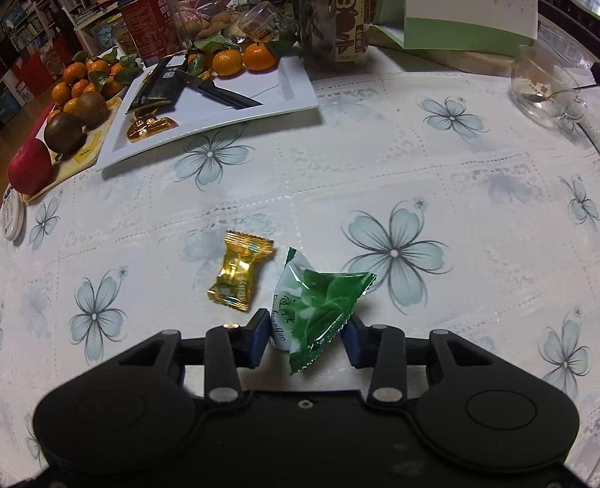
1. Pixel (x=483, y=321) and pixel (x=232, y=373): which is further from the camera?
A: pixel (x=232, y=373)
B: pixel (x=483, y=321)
B: pixel (x=483, y=321)
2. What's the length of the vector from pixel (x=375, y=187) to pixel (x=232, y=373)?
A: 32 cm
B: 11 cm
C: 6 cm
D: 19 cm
D: 19 cm
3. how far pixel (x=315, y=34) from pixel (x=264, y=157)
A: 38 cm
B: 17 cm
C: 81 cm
B: 17 cm
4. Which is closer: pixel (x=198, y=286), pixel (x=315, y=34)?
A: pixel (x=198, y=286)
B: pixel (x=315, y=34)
A: pixel (x=198, y=286)
